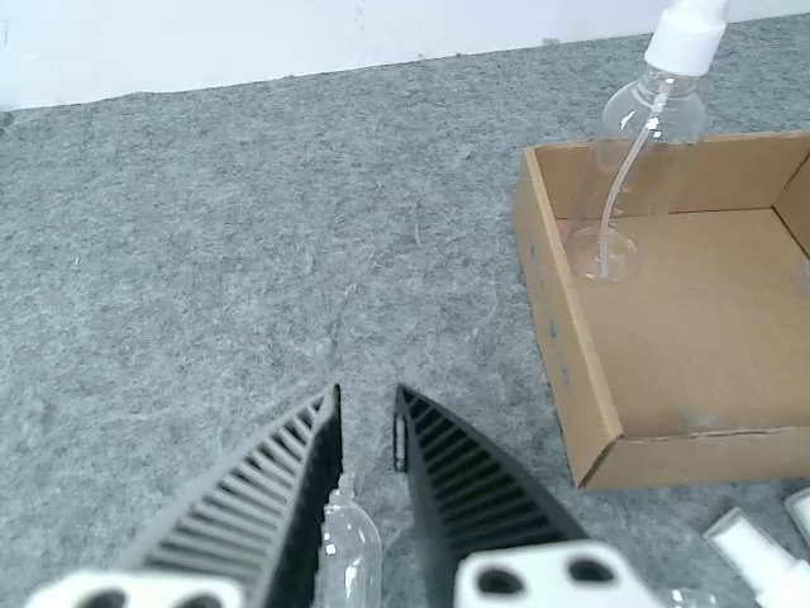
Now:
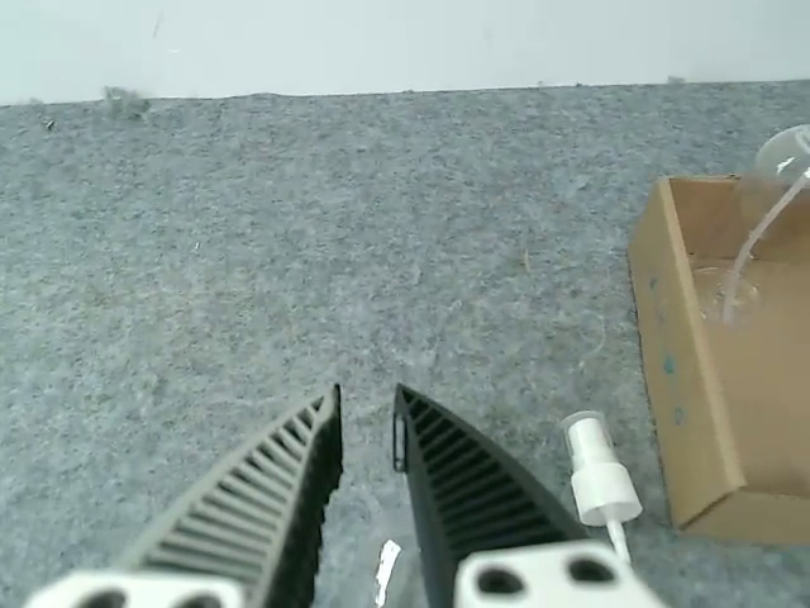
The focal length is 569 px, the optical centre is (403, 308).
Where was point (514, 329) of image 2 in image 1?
[409, 306]
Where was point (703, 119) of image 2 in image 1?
[578, 78]
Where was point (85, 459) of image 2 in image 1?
out of view
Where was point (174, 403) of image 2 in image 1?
[64, 428]
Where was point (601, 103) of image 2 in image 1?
[481, 71]
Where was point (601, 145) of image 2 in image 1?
[483, 112]
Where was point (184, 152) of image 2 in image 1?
[55, 164]
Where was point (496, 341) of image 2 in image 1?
[392, 320]
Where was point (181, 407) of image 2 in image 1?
[72, 431]
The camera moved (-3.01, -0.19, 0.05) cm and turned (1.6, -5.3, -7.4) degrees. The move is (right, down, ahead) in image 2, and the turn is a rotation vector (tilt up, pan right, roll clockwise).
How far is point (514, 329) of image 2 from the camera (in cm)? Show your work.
Match in image 1: (409, 306)
Lens distortion: small
With the camera's turn undone = (409, 306) rotated by (-1.6, 5.3, 7.4) degrees = (461, 326)
Parallax in x = 461 - 514 = -53 px
Pixels from centre = 461 - 403 = 58 px
Depth = (focal length · move right - pixels from centre · move ahead) / parallax = (569 · (-3.01) - 58 · 0.05) / (-53) = (-1712.69 - 2.9) / (-53) = -1715.59 / (-53) = 32.4 cm
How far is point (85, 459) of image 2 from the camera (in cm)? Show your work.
Match in image 1: out of view, so can't triangulate
Depth by eye ≈ 29.2 cm
